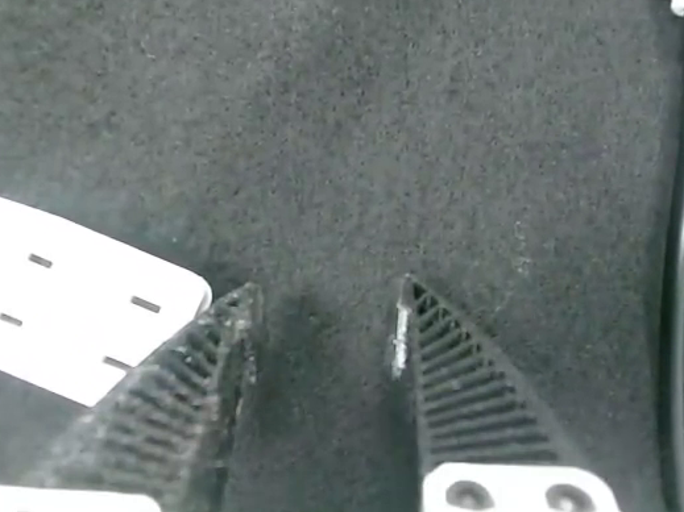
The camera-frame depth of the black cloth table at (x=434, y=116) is 5.9 in.
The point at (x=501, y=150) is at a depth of 6.0 in.
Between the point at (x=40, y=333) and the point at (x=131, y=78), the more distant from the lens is the point at (x=131, y=78).
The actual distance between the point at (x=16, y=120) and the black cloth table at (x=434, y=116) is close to 3.8 in.
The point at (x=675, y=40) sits 6.5 in from the camera.
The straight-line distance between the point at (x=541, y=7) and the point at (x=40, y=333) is 5.6 in.
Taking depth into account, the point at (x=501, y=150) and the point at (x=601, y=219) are 1.2 in apart.
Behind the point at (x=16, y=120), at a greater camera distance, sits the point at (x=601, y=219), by 1.0 in.
